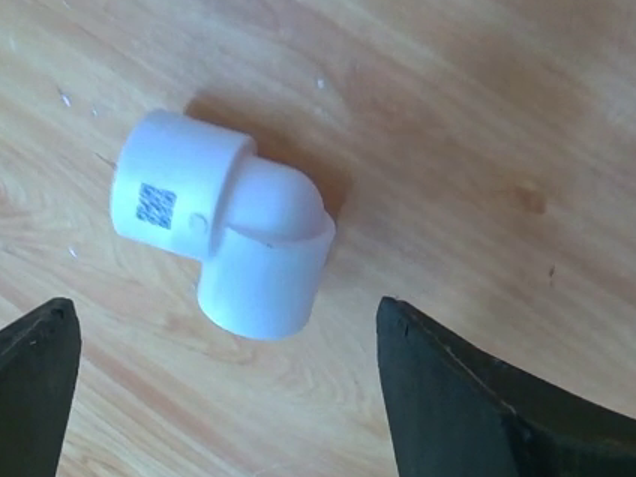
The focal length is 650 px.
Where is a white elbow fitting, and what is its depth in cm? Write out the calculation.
Location: (209, 201)
Edges: (121, 153), (317, 289)
Size in the image = sqrt((317 - 121)^2 + (289 - 153)^2) = 239 px
Actual size ≈ 6.4 cm
Depth = focal length * actual size / size in the image = 650 * 6.4 / 239 = 17.4 cm
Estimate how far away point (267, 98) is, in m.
0.18
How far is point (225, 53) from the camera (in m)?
0.18
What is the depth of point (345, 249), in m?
0.19
